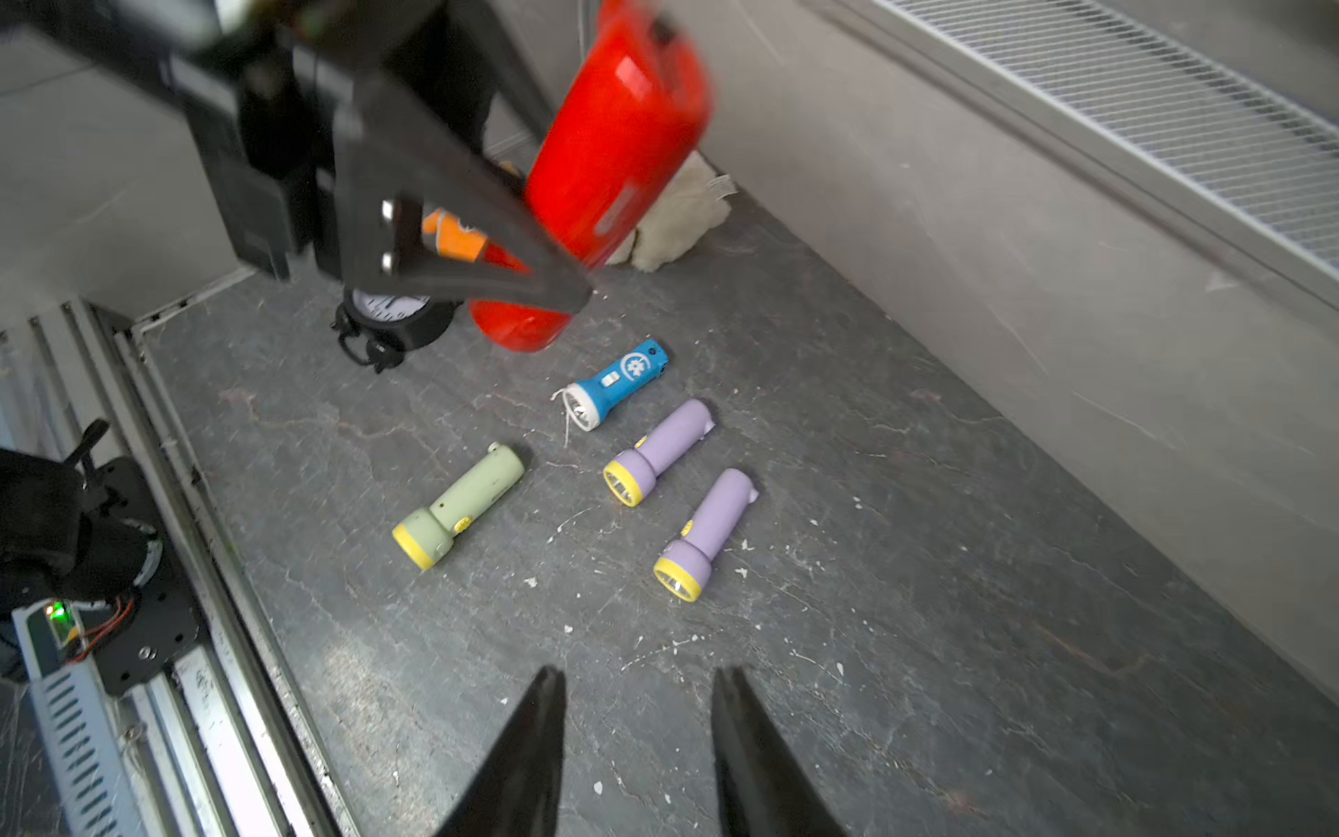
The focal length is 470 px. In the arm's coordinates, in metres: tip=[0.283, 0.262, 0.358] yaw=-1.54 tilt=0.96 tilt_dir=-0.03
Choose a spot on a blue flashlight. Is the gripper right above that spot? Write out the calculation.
Blue flashlight: pixel (593, 396)
Spot straight below the gripper: (609, 687)
Error right in the image: about -0.028 m
Error up in the image: about 0.235 m
Image right, in the arm's axes = (cos(yaw), sin(yaw)) = (cos(-1.54), sin(-1.54)) = (0.031, -1.000)
Image up, in the arm's axes = (-sin(yaw), cos(yaw)) = (1.000, 0.031)
Move = error right * image right + error up * image up = -0.028 * (0.031, -1.000) + 0.235 * (1.000, 0.031) = (0.234, 0.035) m
New position = tip + move = (0.283, 0.262) + (0.234, 0.035) = (0.517, 0.297) m
Length of the move = sqrt(0.234^2 + 0.035^2) = 0.237 m
Lined up (within 0.02 m)? 0.237 >= 0.02, so no
